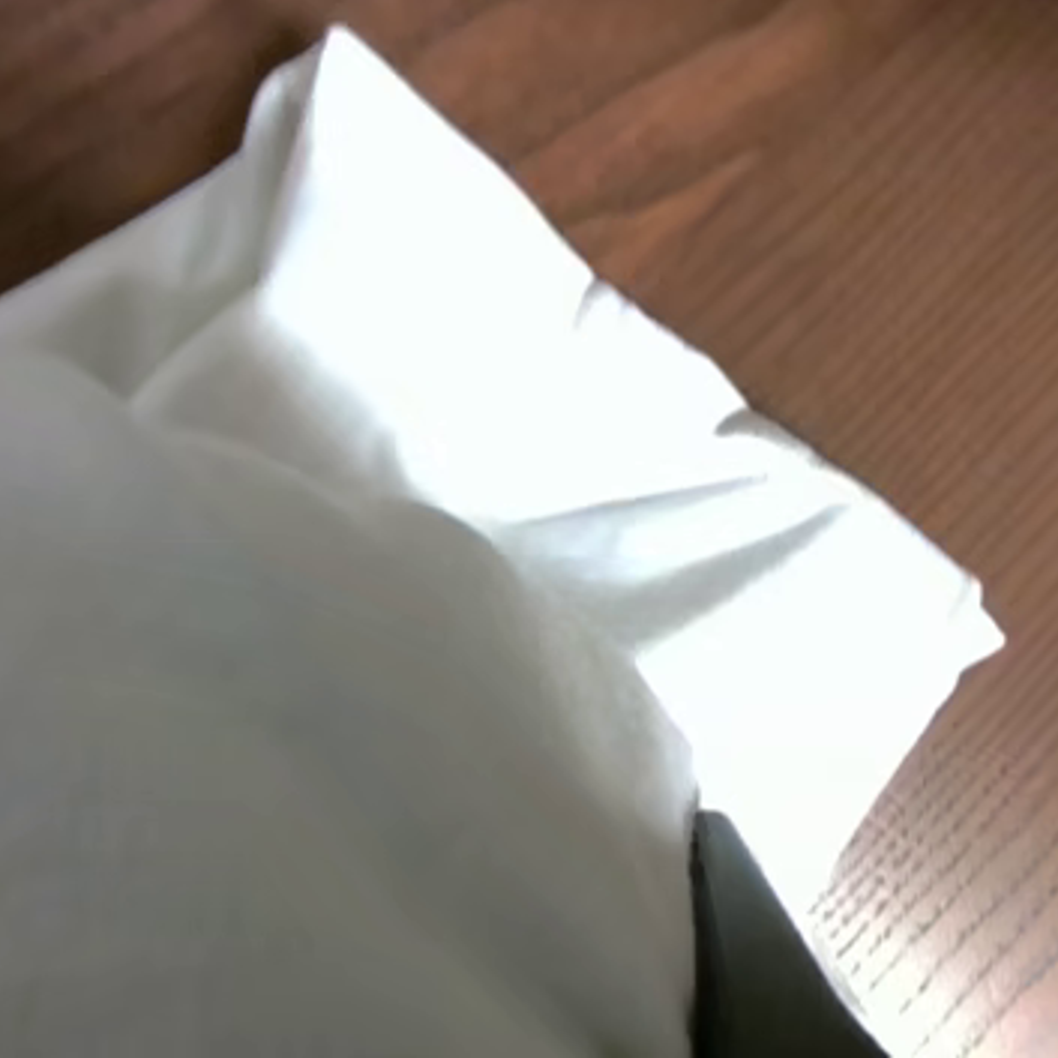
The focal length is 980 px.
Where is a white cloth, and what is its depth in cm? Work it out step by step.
Pixel: (346, 313)
Edges: (178, 198), (921, 730)
Size in the image = sqrt((921 - 178)^2 + (730 - 198)^2) = 914 px
Physical size ≈ 17.1 cm
Distance from the camera = focal length * physical size / size in the image = 980 * 17.1 / 914 = 18.3 cm
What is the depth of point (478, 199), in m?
0.18
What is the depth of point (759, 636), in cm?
18.8
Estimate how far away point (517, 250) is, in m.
0.18
